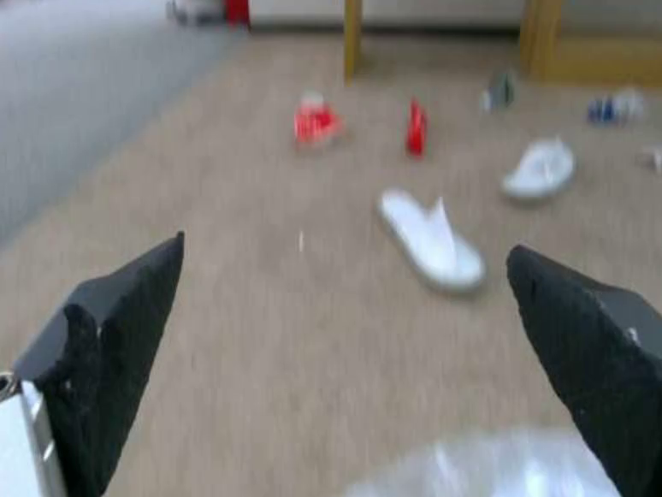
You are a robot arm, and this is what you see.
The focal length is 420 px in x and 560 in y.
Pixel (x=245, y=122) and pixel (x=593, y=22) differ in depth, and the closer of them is pixel (x=245, y=122).
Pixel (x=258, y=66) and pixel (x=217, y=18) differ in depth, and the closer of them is pixel (x=258, y=66).
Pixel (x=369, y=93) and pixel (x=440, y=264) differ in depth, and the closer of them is pixel (x=440, y=264).
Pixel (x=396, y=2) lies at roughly 1.91 m from the camera.
